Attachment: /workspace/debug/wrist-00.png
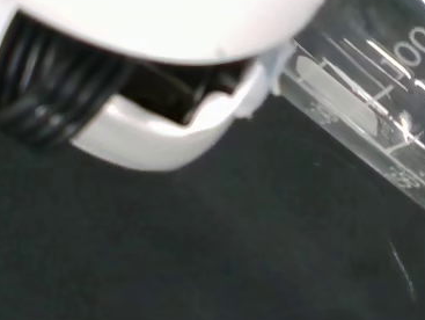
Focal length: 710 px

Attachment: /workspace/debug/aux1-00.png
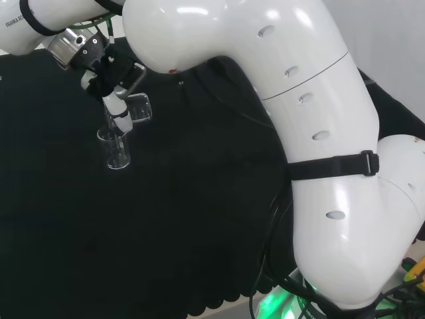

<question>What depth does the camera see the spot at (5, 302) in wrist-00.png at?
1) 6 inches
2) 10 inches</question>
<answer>2</answer>
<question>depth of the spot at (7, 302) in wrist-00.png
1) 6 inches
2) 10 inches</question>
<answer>2</answer>
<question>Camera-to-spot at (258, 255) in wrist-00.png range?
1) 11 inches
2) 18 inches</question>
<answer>1</answer>
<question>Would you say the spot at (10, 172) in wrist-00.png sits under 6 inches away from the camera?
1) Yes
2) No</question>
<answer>2</answer>
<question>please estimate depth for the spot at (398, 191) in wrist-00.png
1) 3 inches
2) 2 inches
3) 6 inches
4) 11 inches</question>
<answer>4</answer>
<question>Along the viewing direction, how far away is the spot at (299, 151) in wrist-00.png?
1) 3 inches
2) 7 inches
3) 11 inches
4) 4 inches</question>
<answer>3</answer>
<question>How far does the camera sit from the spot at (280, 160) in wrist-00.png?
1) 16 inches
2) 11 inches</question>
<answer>2</answer>
